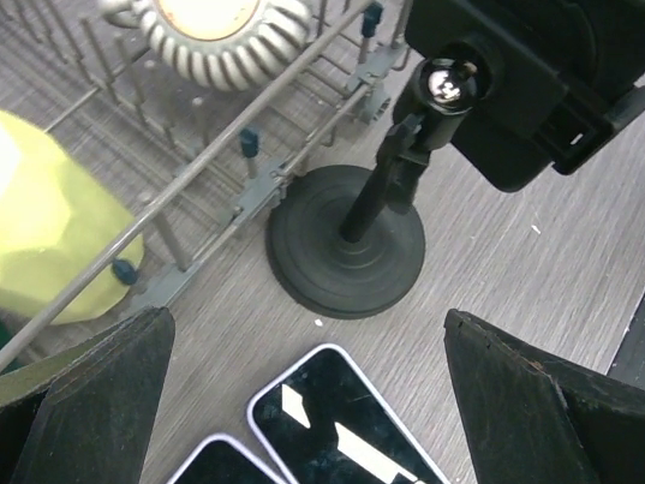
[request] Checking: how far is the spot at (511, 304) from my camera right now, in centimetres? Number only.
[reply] 34.1
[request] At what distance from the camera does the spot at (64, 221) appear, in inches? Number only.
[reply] 7.5
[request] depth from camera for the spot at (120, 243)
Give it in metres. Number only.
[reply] 0.156
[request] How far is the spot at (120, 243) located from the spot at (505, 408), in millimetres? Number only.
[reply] 125
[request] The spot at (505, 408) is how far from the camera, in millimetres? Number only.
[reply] 103
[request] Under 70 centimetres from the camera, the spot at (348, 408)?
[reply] yep
